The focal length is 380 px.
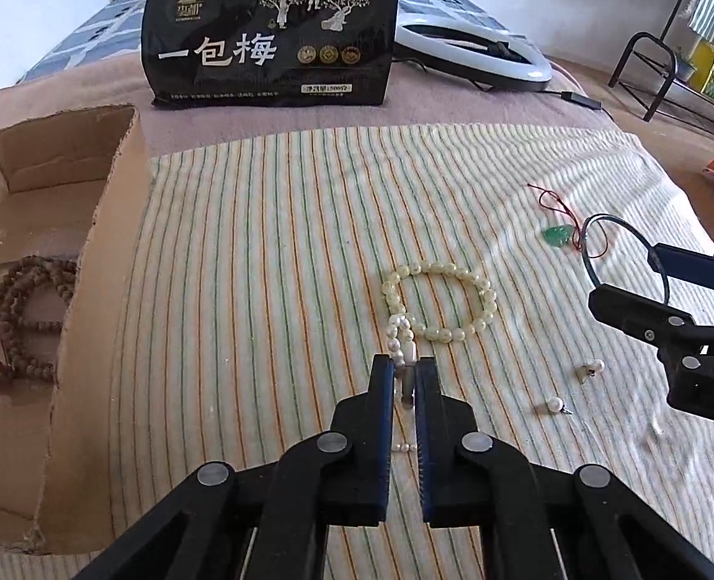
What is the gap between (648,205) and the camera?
298mm

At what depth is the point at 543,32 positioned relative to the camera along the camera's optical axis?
1.387 m

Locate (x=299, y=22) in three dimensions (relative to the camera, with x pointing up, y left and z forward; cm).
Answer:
(23.1, 5.8, 27.3)

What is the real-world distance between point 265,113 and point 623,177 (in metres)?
0.364

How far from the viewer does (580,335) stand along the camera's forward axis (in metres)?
0.211

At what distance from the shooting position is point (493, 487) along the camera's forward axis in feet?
0.205

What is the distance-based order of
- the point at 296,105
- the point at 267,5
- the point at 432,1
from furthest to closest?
1. the point at 432,1
2. the point at 296,105
3. the point at 267,5

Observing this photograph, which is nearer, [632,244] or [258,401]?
[258,401]

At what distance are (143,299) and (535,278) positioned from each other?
0.796 ft

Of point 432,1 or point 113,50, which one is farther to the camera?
point 432,1

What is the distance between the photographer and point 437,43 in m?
0.366

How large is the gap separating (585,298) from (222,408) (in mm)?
232

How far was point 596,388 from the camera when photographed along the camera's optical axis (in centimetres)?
19.2

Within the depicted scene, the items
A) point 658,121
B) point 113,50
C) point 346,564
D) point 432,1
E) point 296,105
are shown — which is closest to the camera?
point 346,564

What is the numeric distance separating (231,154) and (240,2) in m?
0.146

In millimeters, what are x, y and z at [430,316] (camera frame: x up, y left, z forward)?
(-15, -40, 209)

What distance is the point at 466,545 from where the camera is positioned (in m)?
0.143

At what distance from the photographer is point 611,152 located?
1.123 feet

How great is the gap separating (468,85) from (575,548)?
453mm

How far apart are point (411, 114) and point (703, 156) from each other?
1.920m

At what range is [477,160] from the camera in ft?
0.973

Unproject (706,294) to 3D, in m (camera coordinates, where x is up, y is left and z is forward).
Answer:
(-0.009, -0.323, 0.245)

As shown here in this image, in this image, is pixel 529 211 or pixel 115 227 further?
pixel 529 211
